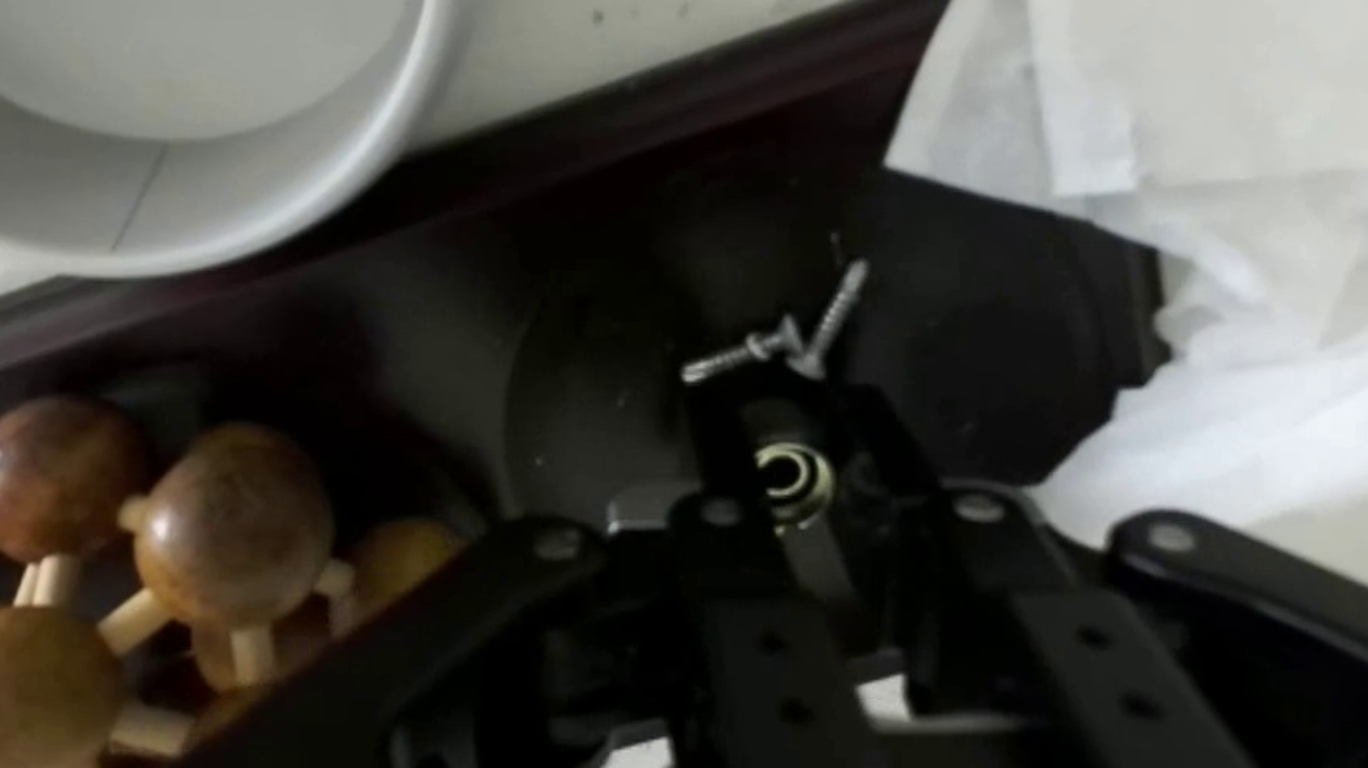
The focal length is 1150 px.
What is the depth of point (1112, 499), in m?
0.153
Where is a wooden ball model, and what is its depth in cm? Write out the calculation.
Location: (236, 526)
Edges: (166, 604), (309, 460)
Size in the image = √((309 - 166)² + (604 - 460)²) = 203 px
Actual size ≈ 2.4 cm
Depth = focal length · actual size / size in the image = 1150 · 2.4 / 203 = 13.6 cm
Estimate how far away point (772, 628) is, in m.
0.099
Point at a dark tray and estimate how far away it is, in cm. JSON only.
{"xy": [427, 356], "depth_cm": 16.9}
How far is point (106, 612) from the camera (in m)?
0.160
